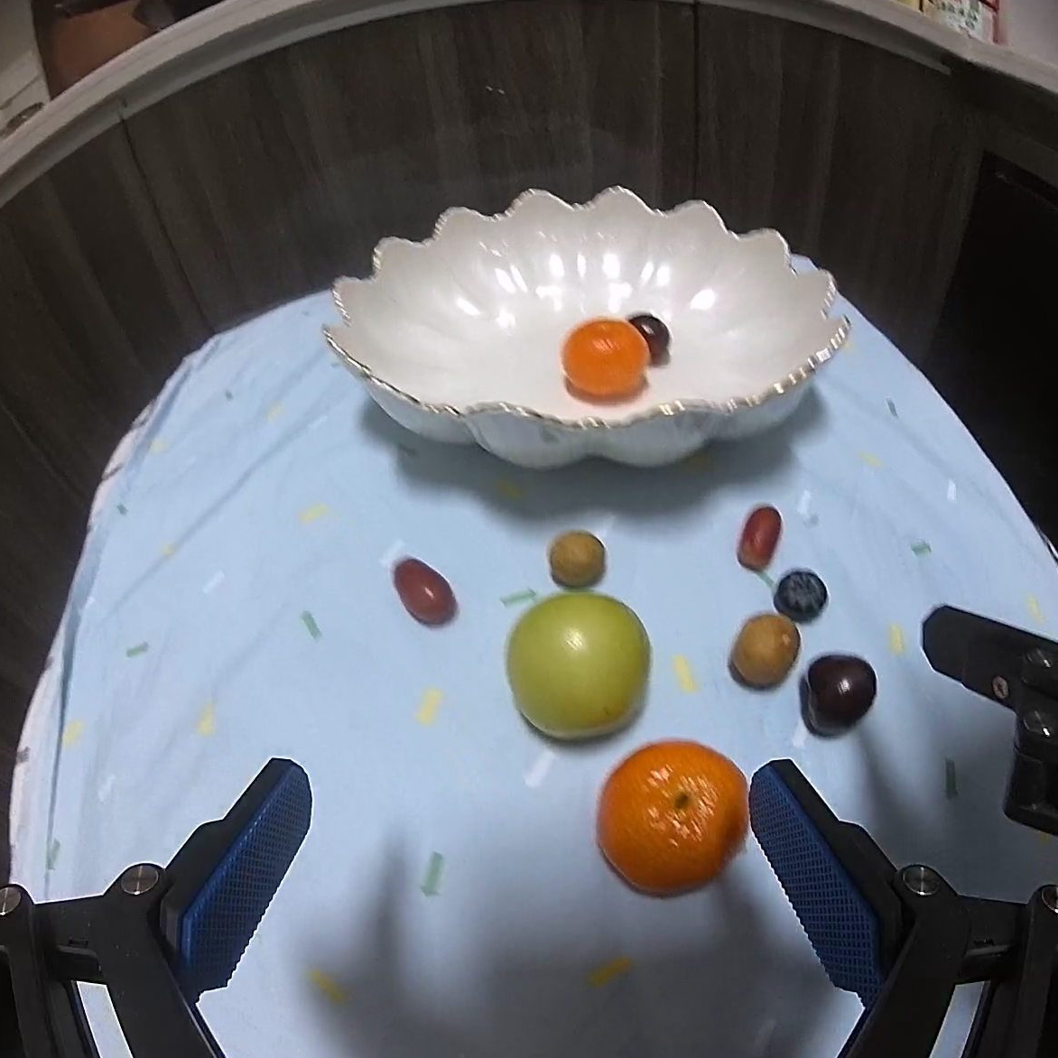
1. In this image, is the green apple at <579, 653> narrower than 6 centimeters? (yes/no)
Yes
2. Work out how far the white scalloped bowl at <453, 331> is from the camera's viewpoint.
33.3 centimeters
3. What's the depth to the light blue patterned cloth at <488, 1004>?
14.4 centimeters
